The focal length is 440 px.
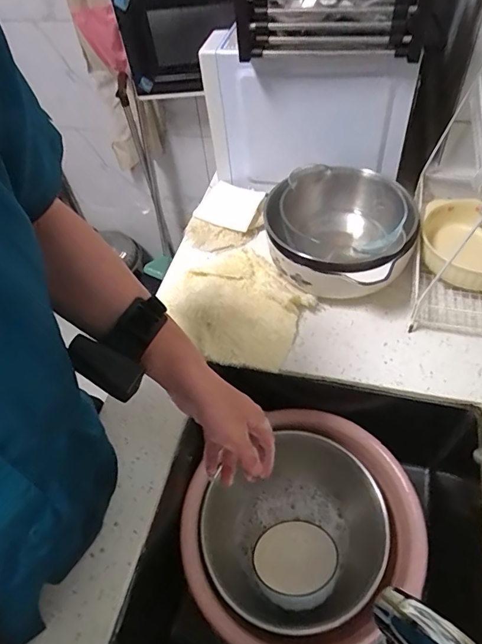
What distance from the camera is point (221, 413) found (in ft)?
1.353

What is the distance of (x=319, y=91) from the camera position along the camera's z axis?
0.664 meters

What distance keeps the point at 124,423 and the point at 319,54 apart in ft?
1.864

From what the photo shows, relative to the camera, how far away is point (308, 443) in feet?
2.068

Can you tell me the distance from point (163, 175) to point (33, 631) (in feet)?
4.301

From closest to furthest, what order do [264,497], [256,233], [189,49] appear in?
[264,497], [256,233], [189,49]

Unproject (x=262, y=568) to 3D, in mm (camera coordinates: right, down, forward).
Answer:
(29, 332, 591)

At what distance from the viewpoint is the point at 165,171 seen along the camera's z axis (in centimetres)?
145.5

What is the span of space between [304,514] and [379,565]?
13.4cm

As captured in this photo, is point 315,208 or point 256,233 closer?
point 315,208

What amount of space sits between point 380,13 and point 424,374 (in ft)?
1.533

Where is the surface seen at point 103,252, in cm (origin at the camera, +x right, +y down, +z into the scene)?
(-12.8, -6.5, 40.9)

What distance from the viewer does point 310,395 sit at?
0.668 metres

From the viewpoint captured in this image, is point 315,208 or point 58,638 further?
point 315,208

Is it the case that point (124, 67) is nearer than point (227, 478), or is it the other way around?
point (227, 478)

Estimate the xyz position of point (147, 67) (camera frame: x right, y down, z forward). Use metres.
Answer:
(-0.227, -0.616, 1.054)

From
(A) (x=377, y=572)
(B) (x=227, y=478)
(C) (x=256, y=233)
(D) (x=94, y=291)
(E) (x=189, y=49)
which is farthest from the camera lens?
(E) (x=189, y=49)

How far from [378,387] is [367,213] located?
11.98 inches

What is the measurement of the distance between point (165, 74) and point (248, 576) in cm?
108.8

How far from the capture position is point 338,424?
64.2 cm

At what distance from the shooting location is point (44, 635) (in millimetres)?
440

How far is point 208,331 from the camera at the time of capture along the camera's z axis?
0.638 meters

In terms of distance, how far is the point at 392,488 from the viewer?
1.944 ft
